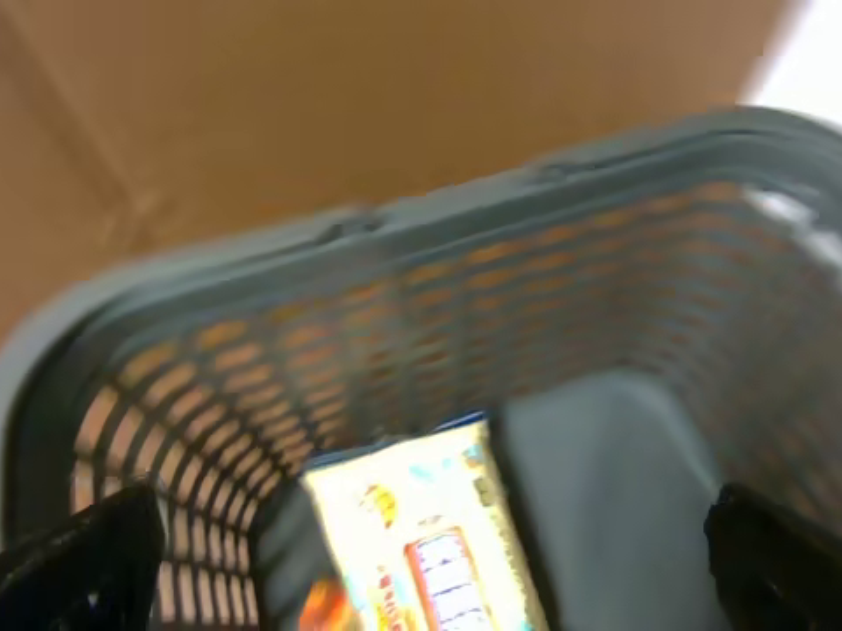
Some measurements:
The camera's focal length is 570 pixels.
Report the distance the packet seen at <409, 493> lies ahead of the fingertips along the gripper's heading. Close to 21.8 centimeters.
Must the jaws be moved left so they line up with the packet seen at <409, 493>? yes
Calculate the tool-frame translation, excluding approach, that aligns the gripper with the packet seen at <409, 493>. You'd move 1.4 centimeters to the left and 20.1 centimeters down.
